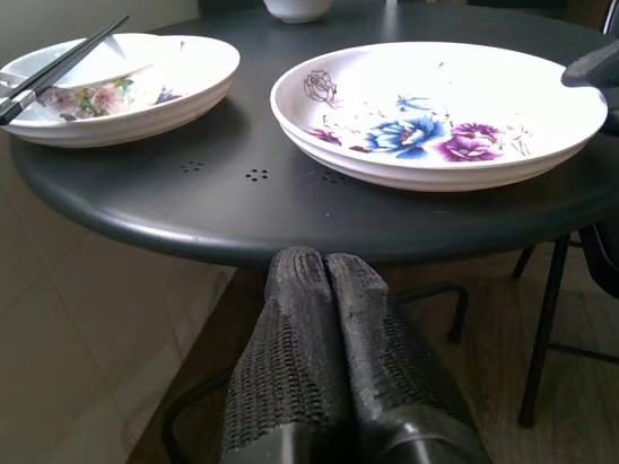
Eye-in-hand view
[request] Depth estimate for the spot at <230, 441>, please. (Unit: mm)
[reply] ~61 mm.
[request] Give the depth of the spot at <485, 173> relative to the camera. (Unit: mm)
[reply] ~232 mm.
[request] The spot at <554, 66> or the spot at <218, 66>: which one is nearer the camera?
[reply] The spot at <554, 66>.
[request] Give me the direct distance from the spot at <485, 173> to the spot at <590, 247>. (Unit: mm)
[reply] ~639 mm.
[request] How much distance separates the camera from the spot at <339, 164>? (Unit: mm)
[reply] ~265 mm.
